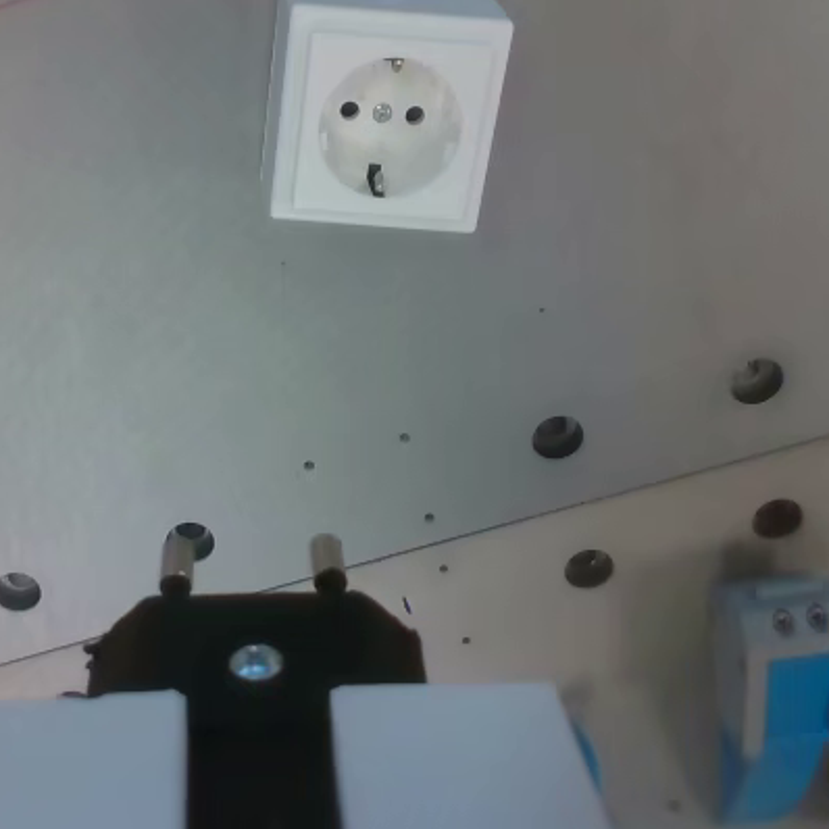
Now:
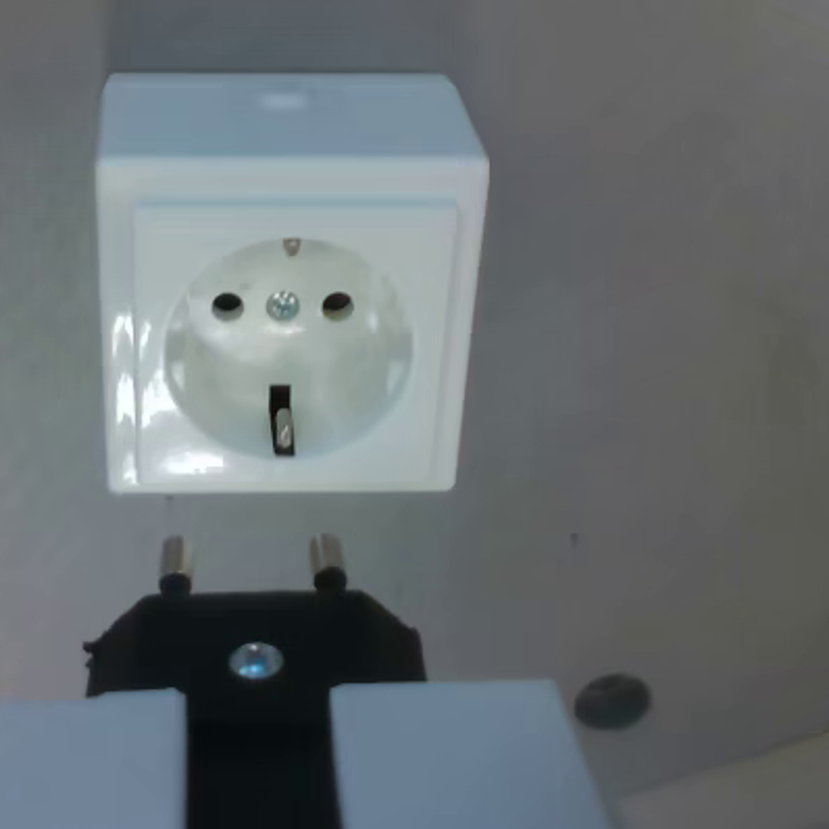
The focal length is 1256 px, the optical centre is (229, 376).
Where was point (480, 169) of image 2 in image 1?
[508, 28]
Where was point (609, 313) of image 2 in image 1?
[573, 155]
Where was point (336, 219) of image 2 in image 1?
[426, 48]
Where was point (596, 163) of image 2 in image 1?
[572, 54]
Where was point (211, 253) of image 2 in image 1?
[353, 63]
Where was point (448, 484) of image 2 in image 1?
[472, 227]
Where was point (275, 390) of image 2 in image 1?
[372, 167]
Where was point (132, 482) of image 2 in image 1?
[286, 210]
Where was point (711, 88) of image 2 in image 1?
[643, 12]
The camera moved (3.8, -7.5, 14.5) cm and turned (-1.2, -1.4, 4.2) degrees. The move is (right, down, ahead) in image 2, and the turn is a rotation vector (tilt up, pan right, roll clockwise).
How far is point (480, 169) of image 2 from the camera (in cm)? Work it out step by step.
Match in image 1: (508, 28)
Lens distortion: small
Without the rotation = (508, 28) rotated by (1.2, 1.4, -4.2) degrees = (515, -23)
Parallax in y = -23 - 169 = -192 px
Pixels from centre = -23 - 376 = -399 px
Depth = (focal length * move down - pixels from centre * move ahead) / parallax = (1256 * (-7.5) - (-399) * 14.5) / (-192) = (-9420 - (-5785.5)) / (-192) = -3634.5 / (-192) = 18.9 cm
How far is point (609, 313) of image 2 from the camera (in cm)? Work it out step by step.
Match in image 1: (573, 155)
Lens distortion: small
Without the rotation = (573, 155) rotated by (1.2, 1.4, -4.2) degrees = (589, 100)
Parallax in y = 100 - 313 = -213 px
Pixels from centre = 100 - 376 = -276 px
Depth = (focal length * move down - pixels from centre * move ahead) / parallax = (1256 * (-7.5) - (-276) * 14.5) / (-213) = (-9420 - (-4002)) / (-213) = -5418 / (-213) = 25.4 cm
